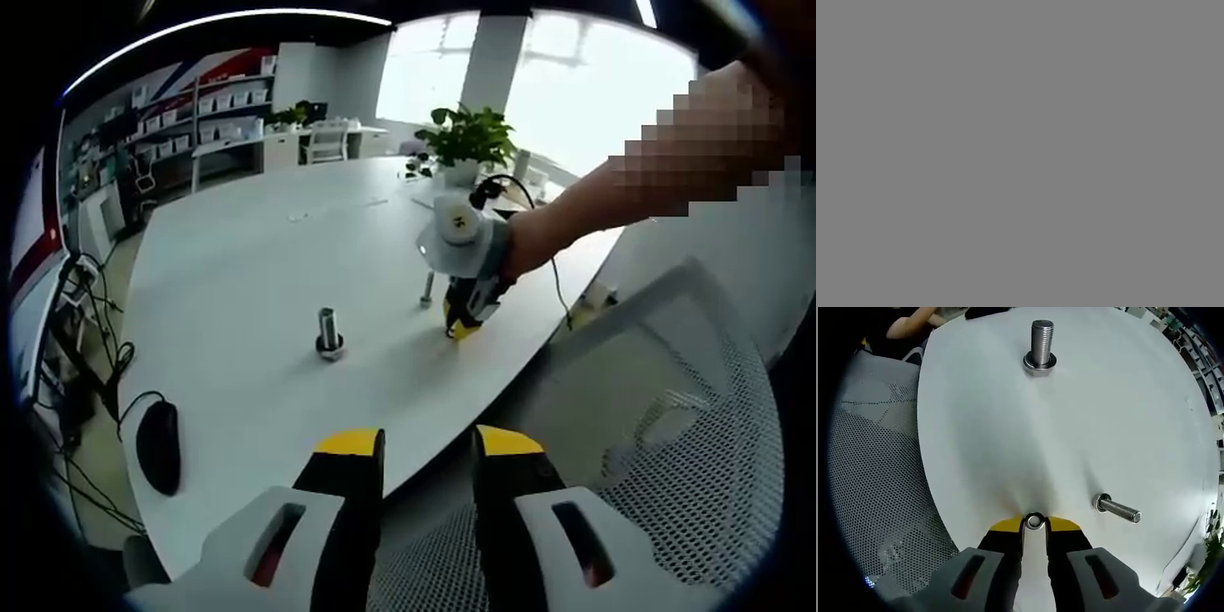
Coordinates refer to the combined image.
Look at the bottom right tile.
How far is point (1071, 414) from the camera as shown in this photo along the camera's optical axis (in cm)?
13.6

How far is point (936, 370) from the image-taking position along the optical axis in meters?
0.140

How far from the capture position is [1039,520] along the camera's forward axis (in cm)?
12.6

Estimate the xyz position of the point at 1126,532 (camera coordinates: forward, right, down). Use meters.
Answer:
(0.127, 0.141, 0.105)

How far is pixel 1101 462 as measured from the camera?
0.436 ft

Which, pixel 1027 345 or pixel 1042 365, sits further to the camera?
pixel 1027 345

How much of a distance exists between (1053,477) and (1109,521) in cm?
9.5

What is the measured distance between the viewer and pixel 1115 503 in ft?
0.307

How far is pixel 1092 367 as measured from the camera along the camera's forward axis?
142mm

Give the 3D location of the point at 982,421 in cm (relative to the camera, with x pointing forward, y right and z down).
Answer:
(13.4, -4.8, -4.0)

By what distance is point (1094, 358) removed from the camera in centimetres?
14.4

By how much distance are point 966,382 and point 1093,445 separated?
0.173m

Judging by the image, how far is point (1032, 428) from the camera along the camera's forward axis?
0.134 metres

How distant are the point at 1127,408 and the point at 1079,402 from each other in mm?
82

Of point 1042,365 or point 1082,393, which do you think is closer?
point 1042,365

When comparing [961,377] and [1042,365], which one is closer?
[1042,365]

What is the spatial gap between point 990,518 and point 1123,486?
16.1 centimetres
